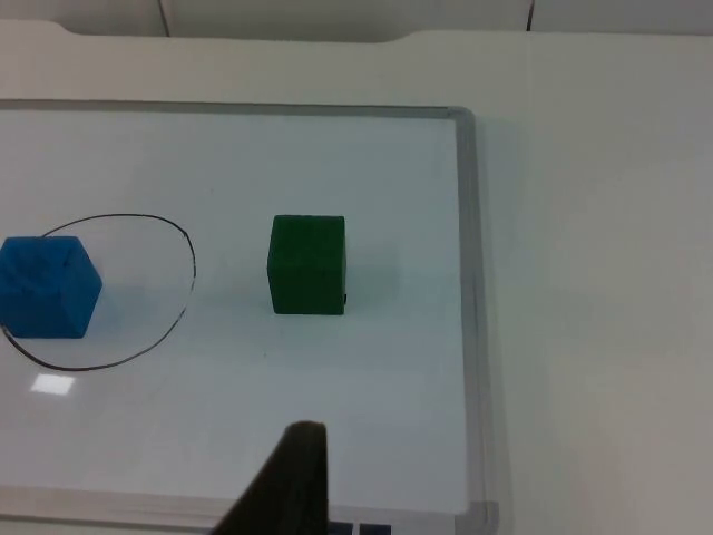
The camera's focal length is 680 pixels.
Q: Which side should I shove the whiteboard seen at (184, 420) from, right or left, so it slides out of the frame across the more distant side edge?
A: left
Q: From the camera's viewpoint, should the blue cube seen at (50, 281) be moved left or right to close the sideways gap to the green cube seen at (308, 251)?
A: right
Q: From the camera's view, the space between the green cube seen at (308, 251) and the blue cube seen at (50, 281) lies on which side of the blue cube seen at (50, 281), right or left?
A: right
